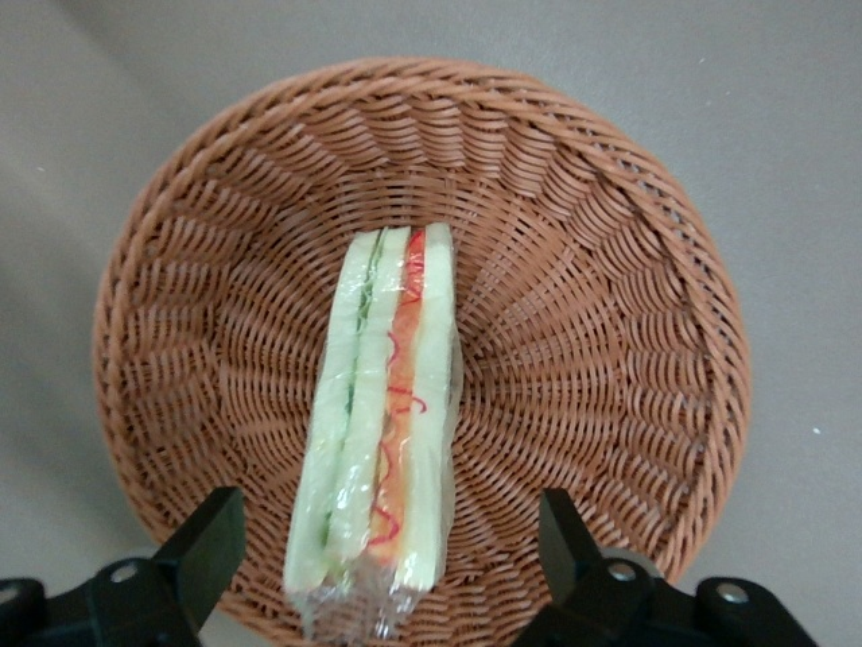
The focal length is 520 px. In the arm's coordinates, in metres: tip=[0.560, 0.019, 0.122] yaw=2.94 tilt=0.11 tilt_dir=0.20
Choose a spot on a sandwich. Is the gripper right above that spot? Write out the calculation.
Sandwich: pixel (384, 432)
Where the gripper would land: (403, 475)
Offset right in the picture ≈ -0.008 m
Offset up in the picture ≈ 0.012 m
Picture right, in the arm's axes = (cos(yaw), sin(yaw)) = (cos(2.94), sin(2.94)) = (-0.980, 0.200)
Picture up, in the arm's axes = (-sin(yaw), cos(yaw)) = (-0.200, -0.980)
Move = offset right · picture right + offset up · picture up = -0.008 · (-0.980, 0.200) + 0.012 · (-0.200, -0.980) = (0.005, -0.013) m
Goal = tip + move = (0.560, 0.019) + (0.005, -0.013) = (0.565, 0.006) m
Length of the move = √(0.005² + (-0.013)²) = 0.014 m
Lined up (within 0.02 m)? 0.014 < 0.02, so yes
